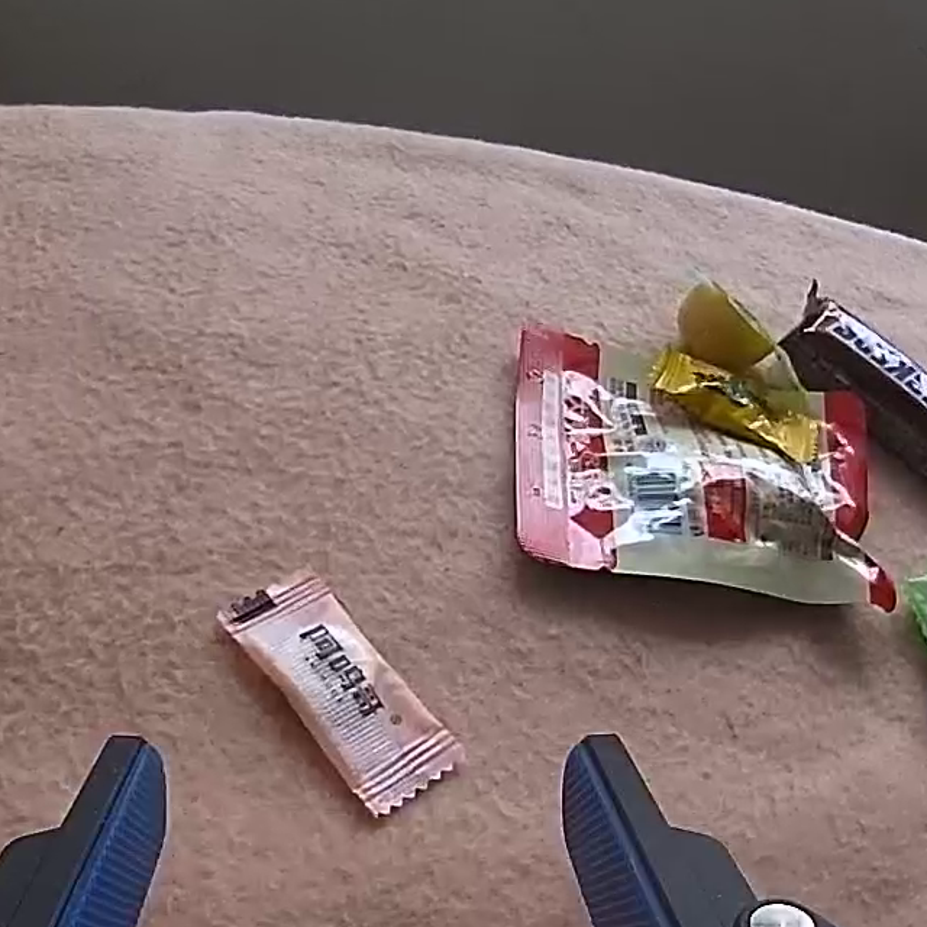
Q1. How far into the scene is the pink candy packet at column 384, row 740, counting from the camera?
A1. 15.5 cm

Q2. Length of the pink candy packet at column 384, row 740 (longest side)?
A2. 4.8 cm

